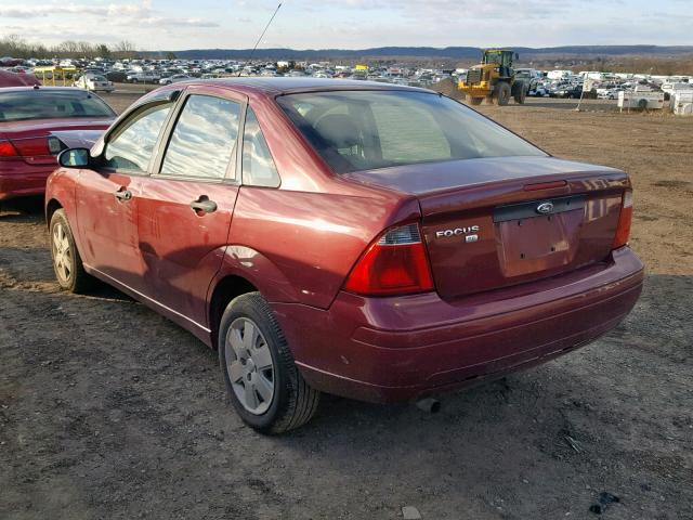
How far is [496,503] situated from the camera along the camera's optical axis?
2891mm

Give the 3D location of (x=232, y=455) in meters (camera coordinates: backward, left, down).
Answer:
(-3.24, 0.53, 0.91)

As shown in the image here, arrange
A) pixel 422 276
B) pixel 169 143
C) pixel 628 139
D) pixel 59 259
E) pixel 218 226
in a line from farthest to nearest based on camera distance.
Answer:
pixel 628 139, pixel 59 259, pixel 169 143, pixel 218 226, pixel 422 276

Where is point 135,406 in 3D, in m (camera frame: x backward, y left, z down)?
(-3.70, 1.12, 0.78)

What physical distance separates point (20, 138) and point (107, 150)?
12.3ft

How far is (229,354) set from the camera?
11.7 feet

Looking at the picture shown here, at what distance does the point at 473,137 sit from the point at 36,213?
6.84 m

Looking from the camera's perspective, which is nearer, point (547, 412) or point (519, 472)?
point (519, 472)

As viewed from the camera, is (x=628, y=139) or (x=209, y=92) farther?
(x=628, y=139)

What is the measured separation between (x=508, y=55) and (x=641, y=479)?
37.7 m

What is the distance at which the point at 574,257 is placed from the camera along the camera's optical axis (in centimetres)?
320

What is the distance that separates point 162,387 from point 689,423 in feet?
9.26

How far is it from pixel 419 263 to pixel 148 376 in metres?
2.09

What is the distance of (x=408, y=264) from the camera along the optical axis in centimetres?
270

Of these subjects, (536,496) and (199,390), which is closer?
(536,496)

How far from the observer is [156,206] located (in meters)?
3.95

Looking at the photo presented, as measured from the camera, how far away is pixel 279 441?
3379 millimetres

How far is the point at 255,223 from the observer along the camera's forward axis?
10.5 ft

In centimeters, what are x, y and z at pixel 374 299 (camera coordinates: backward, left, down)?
(-270, -11, 15)

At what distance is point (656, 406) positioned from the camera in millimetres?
3727

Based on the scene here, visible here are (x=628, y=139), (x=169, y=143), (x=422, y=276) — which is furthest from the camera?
(x=628, y=139)

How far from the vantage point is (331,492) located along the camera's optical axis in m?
2.97

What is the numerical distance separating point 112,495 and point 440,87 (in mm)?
40024
